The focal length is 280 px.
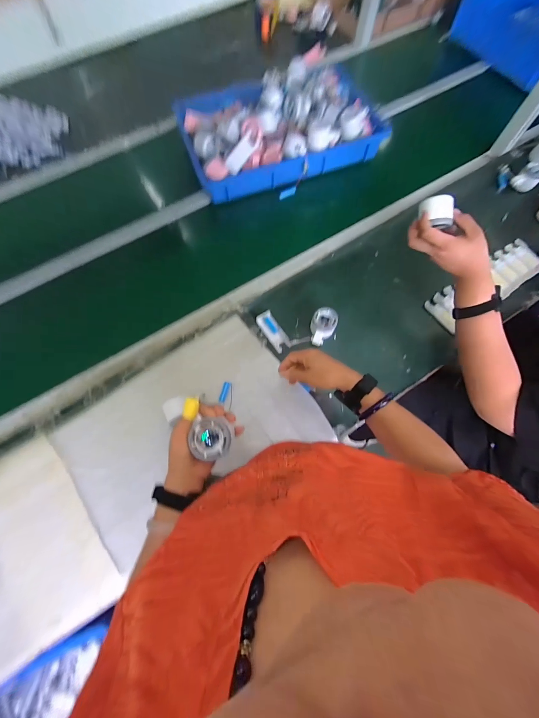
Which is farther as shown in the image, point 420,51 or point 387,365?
point 420,51

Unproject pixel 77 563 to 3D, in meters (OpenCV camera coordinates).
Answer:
(-0.375, 0.398, 0.555)

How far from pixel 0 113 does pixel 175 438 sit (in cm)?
117.0

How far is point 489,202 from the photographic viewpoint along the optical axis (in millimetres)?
830

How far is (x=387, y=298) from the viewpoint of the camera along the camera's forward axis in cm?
74.5

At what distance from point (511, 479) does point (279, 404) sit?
632mm

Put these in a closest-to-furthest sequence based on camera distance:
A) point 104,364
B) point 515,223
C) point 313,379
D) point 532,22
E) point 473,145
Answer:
point 313,379, point 104,364, point 515,223, point 473,145, point 532,22

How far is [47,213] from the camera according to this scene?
967 millimetres

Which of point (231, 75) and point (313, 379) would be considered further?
point (231, 75)

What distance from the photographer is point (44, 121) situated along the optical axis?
0.917 metres

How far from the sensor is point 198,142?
768 millimetres

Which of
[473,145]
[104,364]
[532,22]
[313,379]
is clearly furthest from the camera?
[532,22]

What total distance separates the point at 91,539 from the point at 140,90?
1547 mm

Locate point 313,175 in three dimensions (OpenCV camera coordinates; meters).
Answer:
(0.129, -0.535, 0.829)

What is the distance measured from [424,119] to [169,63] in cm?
98.8

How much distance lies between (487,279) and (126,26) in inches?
24.87

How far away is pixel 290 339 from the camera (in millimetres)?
693

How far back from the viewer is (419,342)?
2.264 ft

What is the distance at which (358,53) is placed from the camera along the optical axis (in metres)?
1.051

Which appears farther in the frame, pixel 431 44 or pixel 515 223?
pixel 431 44

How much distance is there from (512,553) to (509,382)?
481 millimetres

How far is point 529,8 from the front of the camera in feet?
3.277

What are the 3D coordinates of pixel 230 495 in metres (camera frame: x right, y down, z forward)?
(-0.043, 0.152, 0.316)
